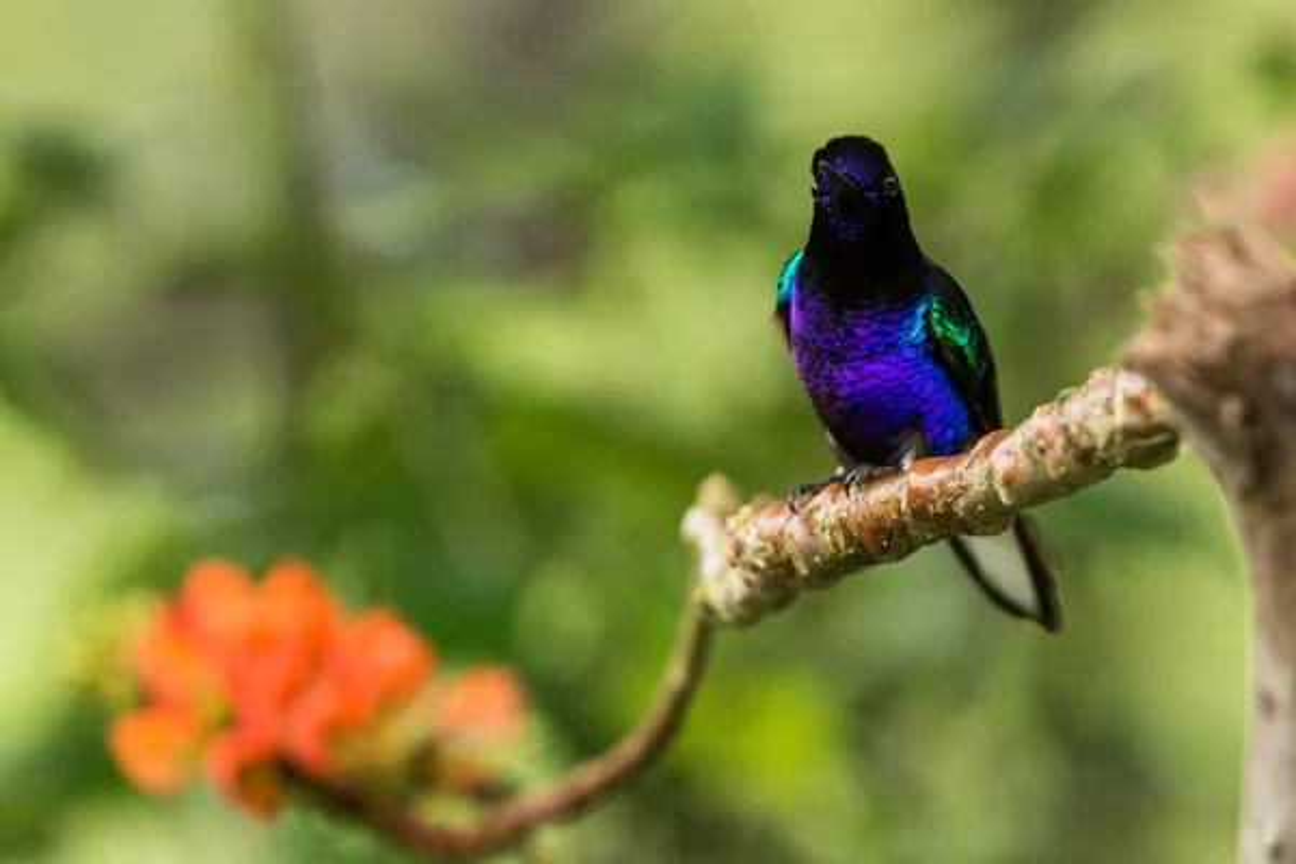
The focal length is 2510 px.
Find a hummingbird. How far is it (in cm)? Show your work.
Pixel: (895, 357)
Opposite edges: (813, 158), (1046, 629)
Apparent size = sqrt((1046 - 813)**2 + (629 - 158)**2) = 525 px
Real size ~ 8.8 cm
Distance from the camera = focal length * real size / apparent size = 2510 * 8.8 / 525 = 42.1 cm
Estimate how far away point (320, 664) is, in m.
0.581
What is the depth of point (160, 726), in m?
0.581
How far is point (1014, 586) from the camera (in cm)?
43.8
